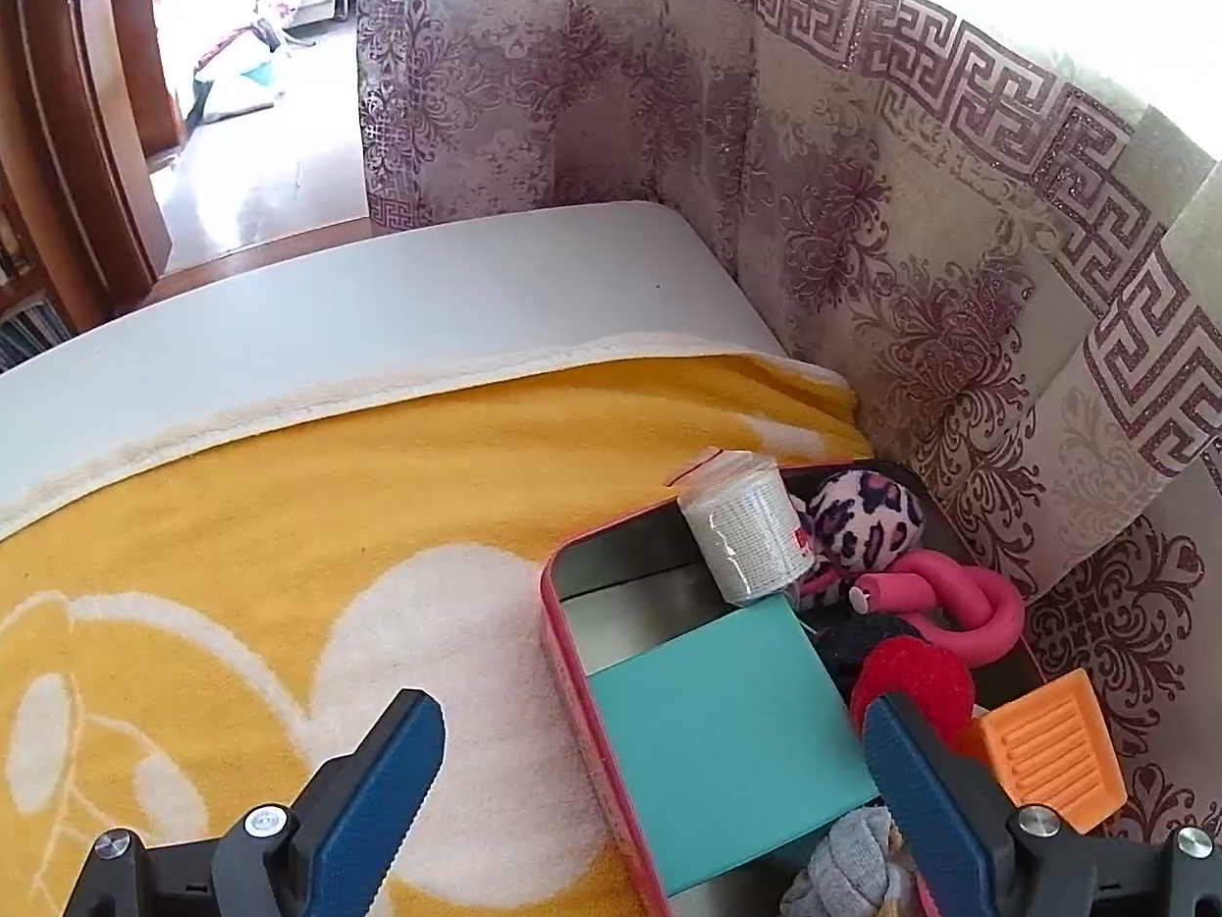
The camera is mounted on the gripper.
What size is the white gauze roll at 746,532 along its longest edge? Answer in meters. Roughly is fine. I make the white gauze roll at 746,532 about 0.05m.
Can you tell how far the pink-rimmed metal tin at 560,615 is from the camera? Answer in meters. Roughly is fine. The camera is 0.20m from the pink-rimmed metal tin at 560,615.
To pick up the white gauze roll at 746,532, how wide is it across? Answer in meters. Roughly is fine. Maybe 0.04m.
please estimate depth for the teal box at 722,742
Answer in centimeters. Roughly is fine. Its depth is about 18cm.
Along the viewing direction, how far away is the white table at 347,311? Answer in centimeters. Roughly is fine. Its depth is about 34cm.
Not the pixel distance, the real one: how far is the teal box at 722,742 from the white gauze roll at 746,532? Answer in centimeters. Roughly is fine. Somewhere around 7cm.
